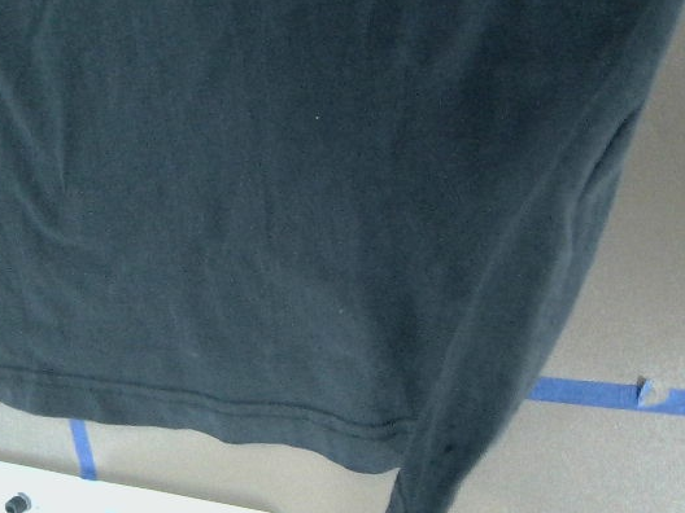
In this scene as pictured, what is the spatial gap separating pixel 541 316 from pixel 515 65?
3.28 inches

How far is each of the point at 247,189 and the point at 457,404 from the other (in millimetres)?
122

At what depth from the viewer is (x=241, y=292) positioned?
0.259 m

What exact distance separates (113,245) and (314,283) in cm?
9.9

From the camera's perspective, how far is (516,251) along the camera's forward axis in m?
0.188

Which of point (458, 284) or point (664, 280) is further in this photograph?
point (458, 284)

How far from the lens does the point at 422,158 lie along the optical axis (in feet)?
0.707

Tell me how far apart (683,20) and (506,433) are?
0.520 ft

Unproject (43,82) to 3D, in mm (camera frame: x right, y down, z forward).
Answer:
(-129, -76, 260)

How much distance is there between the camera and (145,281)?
27.5 cm

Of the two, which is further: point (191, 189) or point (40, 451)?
point (40, 451)

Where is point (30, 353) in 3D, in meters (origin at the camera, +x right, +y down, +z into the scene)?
(-0.160, 0.050, 0.313)

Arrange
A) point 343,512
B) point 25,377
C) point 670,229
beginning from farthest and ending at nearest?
1. point 25,377
2. point 343,512
3. point 670,229

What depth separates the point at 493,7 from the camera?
0.636 feet

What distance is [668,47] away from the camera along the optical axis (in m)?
0.181

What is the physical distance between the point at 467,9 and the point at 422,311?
110mm

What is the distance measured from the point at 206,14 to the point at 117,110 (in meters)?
0.059

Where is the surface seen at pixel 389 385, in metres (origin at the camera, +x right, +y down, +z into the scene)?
(0.019, 0.053, 0.246)

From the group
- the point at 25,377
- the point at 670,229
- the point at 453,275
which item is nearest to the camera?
the point at 670,229

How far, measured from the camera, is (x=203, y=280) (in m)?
0.264

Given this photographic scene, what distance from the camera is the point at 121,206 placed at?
267mm

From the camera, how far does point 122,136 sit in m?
0.256

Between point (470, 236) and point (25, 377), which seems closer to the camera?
point (470, 236)
